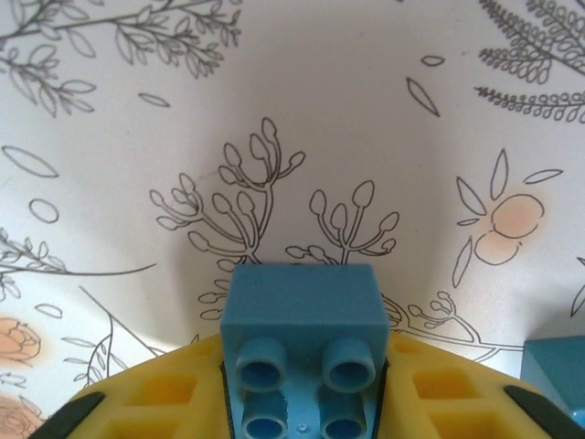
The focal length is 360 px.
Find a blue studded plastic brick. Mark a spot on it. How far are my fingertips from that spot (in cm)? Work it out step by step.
Where the fingertips would meet: at (302, 350), depth ≈ 9.4 cm
Blue studded plastic brick: at (305, 328), depth ≈ 6.6 cm
Forward = object depth − fingertip depth = 6.6 − 9.4 = -2.8 cm
Right of the fingertips ≈ 0.0 cm
Down from the fingertips ≈ -1.4 cm
Distance = √(forward² + right² + down²) = √((-2.8)² + 0.0² + (-1.4)²) = 3.1 cm
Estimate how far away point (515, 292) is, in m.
0.08
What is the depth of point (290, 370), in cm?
7.1
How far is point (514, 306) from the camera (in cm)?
8.5
